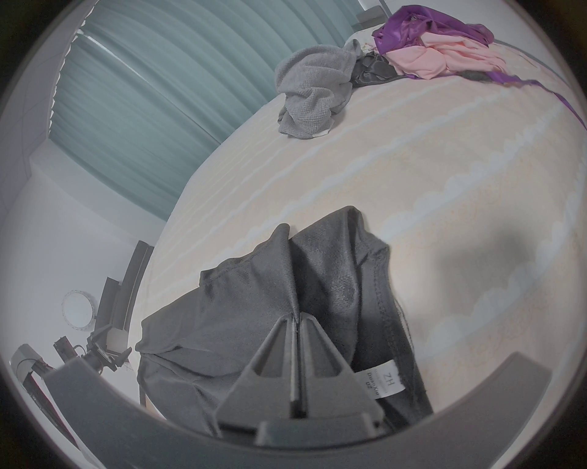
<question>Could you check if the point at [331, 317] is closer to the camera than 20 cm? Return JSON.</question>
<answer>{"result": true}</answer>
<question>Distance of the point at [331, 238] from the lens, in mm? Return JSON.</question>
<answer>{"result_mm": 105}</answer>
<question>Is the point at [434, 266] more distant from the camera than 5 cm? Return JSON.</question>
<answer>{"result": true}</answer>
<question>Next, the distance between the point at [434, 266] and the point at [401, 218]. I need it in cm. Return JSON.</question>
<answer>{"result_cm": 3.9}</answer>
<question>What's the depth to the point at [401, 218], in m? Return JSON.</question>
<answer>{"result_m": 0.097}</answer>
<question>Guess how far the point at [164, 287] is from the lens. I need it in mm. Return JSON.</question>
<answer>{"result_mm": 337}</answer>
